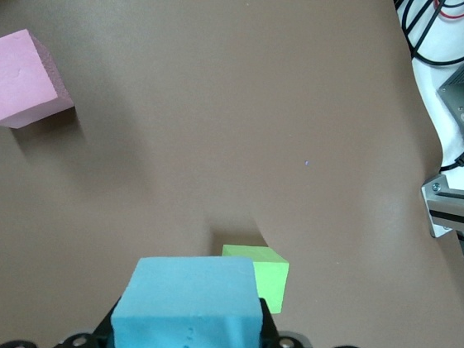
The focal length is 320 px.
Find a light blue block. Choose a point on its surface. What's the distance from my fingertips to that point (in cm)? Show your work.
Where the fingertips would meet: at (192, 323), depth ≈ 16.4 cm
Light blue block: at (187, 318), depth ≈ 12.0 cm
Ahead = object depth - fingertip depth = 12.0 - 16.4 = -4.4 cm
Right of the fingertips ≈ 0.1 cm
Down from the fingertips ≈ -1.8 cm
Total distance = sqrt(ahead^2 + right^2 + down^2) = sqrt((-4.4)^2 + 0.1^2 + (-1.8)^2) = 4.8 cm
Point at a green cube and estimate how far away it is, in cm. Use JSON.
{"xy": [271, 268], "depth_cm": 34.2}
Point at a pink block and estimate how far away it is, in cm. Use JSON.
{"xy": [12, 76], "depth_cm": 27.1}
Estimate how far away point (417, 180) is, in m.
0.432
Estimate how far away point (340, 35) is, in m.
0.382
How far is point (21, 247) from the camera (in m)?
0.347
